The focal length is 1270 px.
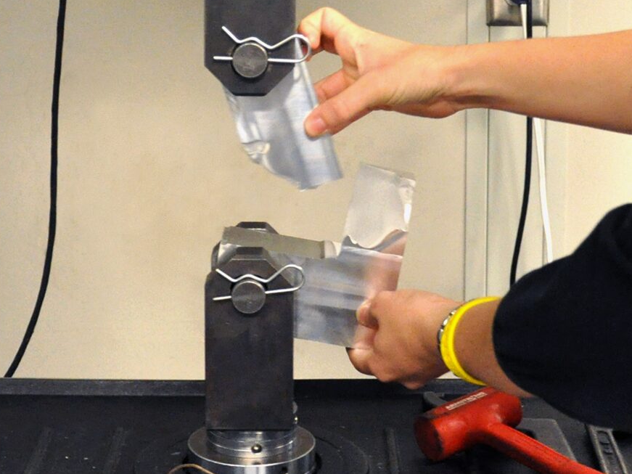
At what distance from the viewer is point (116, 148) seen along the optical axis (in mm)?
1482

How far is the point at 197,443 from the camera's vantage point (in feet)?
3.24

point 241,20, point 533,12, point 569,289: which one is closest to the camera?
point 569,289

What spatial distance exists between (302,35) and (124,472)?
14.0 inches

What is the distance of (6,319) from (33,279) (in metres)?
0.06

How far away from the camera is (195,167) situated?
149 cm

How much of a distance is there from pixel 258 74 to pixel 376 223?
0.14m

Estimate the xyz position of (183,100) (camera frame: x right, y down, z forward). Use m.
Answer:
(-0.15, -0.16, 1.47)

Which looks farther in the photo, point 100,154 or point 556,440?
point 100,154

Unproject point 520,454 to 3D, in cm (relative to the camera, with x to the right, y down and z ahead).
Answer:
(15, 16, 96)

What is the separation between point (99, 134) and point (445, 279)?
445 millimetres

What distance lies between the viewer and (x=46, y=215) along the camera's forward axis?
1.50 m

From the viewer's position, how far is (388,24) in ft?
4.75

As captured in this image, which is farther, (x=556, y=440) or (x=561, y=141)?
(x=561, y=141)

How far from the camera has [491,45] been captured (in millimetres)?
991

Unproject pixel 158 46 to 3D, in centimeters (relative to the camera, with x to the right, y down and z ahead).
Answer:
(-18, -22, 145)

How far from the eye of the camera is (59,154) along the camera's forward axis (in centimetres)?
148

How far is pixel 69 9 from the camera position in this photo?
1.43m

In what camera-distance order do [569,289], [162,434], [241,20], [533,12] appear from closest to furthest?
[569,289] → [241,20] → [162,434] → [533,12]

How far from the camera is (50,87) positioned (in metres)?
1.46

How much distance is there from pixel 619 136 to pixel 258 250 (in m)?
0.72

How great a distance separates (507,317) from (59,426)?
0.49 metres

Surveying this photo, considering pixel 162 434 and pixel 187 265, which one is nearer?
pixel 162 434
